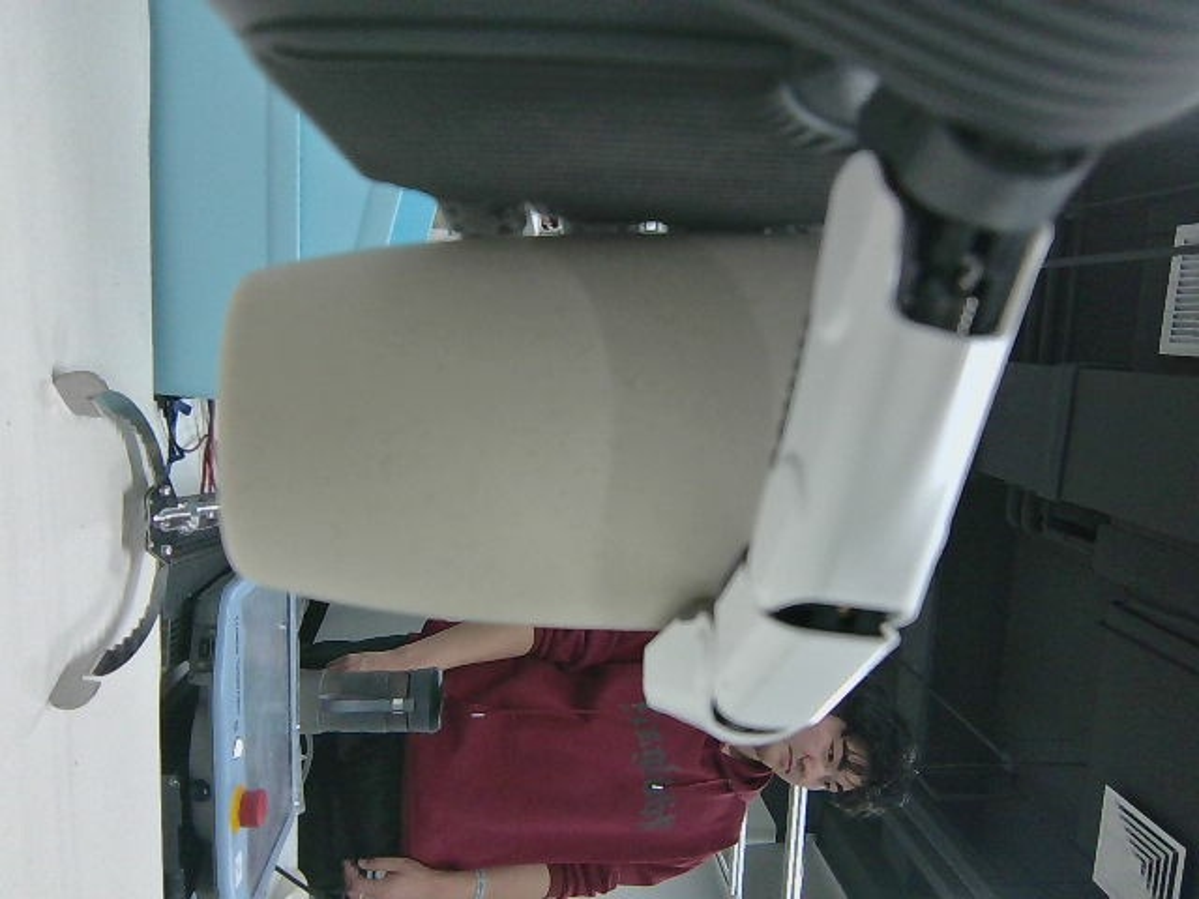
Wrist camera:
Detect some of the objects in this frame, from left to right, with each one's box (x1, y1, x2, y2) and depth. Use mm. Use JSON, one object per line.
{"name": "light blue panel", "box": [150, 0, 437, 397], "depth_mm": 531}
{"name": "red emergency stop button", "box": [236, 788, 270, 828], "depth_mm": 671}
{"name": "gray cup", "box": [317, 669, 442, 732], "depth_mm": 986}

